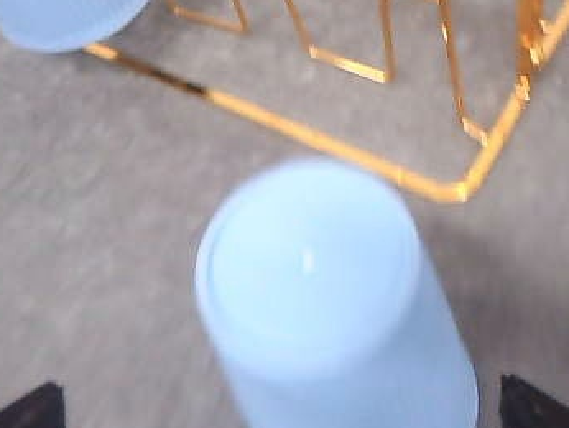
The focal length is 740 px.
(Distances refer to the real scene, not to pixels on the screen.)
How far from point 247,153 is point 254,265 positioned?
16.0 centimetres

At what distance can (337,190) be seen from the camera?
7.33 inches

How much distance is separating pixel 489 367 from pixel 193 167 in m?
0.16

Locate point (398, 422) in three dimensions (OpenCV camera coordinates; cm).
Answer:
(3.0, 5.5, 19.7)

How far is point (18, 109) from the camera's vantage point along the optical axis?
0.38 meters

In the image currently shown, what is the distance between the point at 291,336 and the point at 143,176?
18.9 cm

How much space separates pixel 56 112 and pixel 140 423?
170 mm

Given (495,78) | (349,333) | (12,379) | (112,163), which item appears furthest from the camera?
(112,163)

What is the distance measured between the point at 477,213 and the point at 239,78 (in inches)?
5.29

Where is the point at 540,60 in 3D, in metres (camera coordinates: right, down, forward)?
(0.107, -0.064, 0.313)

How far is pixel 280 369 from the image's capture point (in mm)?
169

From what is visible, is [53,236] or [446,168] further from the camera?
[53,236]

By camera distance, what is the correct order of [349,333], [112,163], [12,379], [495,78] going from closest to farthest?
1. [349,333]
2. [12,379]
3. [495,78]
4. [112,163]

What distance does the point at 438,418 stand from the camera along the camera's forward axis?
0.22 m

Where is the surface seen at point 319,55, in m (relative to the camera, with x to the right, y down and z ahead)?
(0.017, -0.075, 0.354)

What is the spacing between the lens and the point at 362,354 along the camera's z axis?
0.17 meters

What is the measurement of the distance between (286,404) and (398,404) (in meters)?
0.03

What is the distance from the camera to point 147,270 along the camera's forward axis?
31.5 centimetres

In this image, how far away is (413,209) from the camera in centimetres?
30.3

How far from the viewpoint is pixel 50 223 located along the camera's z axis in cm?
33.8

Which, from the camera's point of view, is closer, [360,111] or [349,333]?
[349,333]

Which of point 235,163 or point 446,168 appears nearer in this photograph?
point 446,168

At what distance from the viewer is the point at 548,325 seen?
0.27 meters
